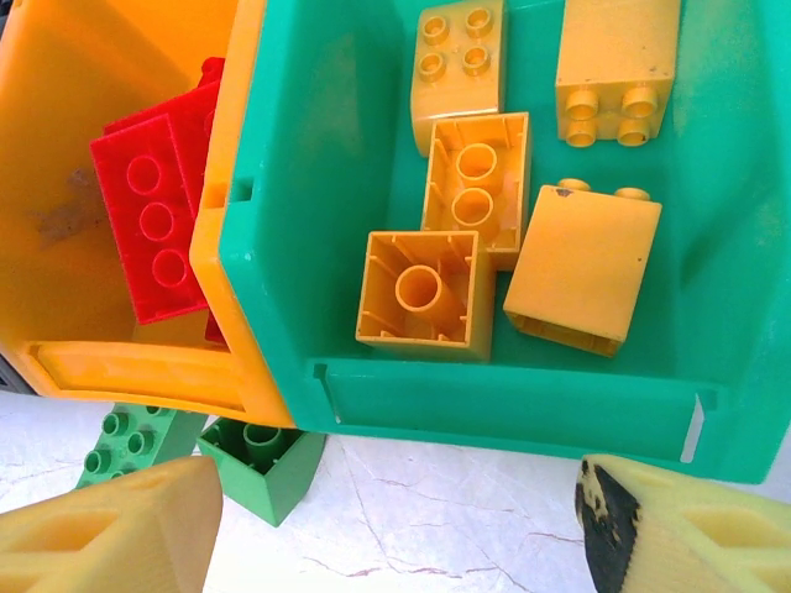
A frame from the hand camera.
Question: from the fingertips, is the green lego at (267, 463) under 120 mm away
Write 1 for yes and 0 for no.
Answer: 1

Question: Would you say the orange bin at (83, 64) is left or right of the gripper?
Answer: Left.

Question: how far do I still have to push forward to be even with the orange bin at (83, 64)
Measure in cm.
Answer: 15.3 cm.

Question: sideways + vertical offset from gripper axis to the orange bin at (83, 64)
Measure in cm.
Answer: Left by 12.9 cm; up by 7.1 cm.

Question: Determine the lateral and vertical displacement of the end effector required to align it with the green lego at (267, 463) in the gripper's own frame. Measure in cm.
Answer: Left by 4.3 cm; down by 5.1 cm.

